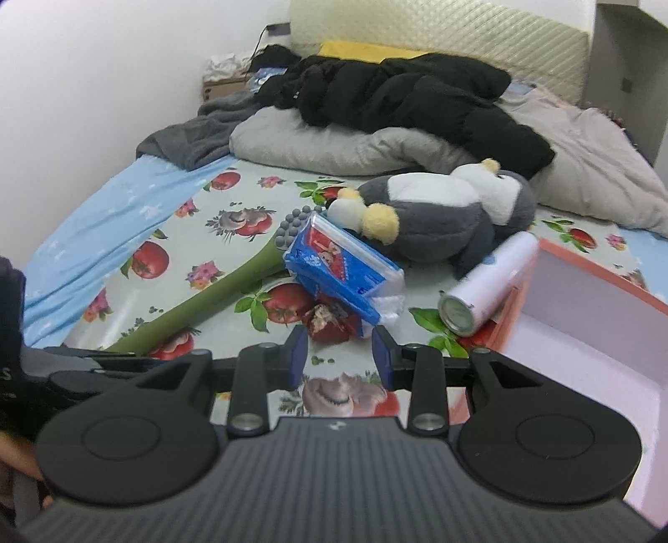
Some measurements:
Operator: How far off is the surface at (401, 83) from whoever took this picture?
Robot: About 0.587 m
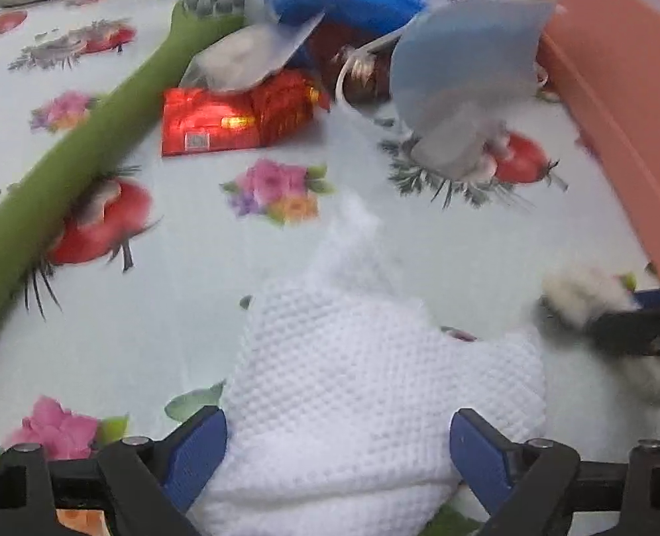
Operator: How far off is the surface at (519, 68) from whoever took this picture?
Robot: About 0.350 m
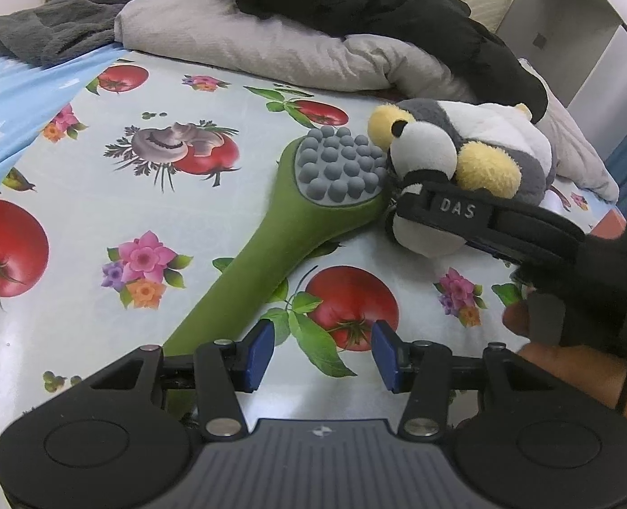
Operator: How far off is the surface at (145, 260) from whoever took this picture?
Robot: About 0.203 m
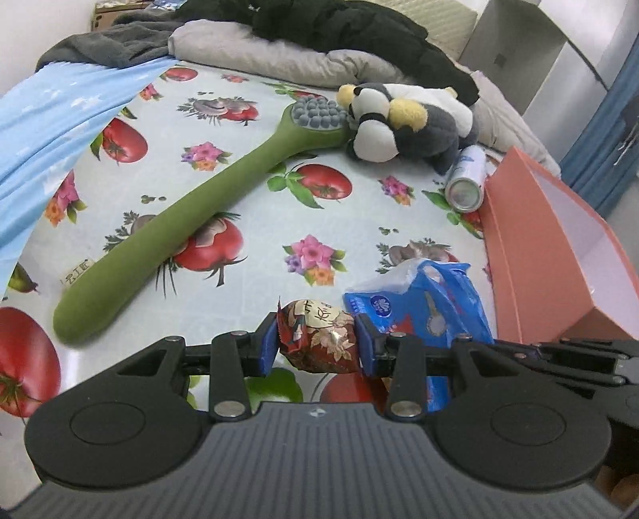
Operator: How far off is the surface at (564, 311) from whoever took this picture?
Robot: About 0.191 m
